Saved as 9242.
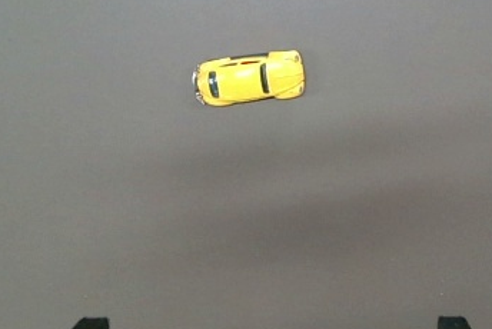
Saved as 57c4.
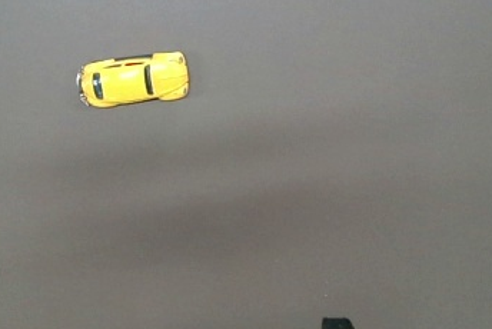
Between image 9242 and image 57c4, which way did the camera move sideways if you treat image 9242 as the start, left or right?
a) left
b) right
b
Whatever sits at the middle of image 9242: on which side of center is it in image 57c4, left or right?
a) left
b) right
a
